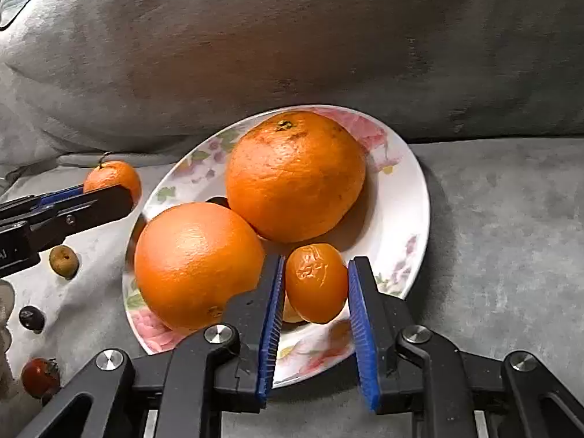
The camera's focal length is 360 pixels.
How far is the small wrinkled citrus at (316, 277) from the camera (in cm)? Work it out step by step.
True span ≈ 2.8 cm
Opposite edges: (316, 243), (316, 323)
Apparent span = 323 - 243 = 80 px
Distance = focal length × true span / apparent span = 360 × 2.8 / 80 = 12.6 cm
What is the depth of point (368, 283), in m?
0.104
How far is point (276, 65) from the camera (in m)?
0.203
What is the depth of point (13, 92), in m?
0.288
